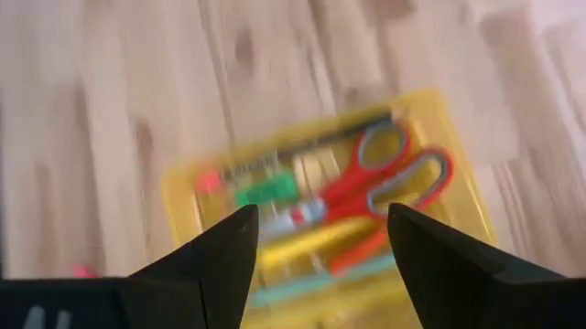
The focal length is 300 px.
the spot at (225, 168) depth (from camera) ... 24.9 centimeters.
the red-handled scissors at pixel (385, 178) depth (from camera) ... 22.8 centimeters.
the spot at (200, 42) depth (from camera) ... 26.7 centimeters.
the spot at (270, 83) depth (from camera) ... 25.4 centimeters.
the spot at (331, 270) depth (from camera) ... 22.6 centimeters.
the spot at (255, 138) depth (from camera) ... 24.9 centimeters.
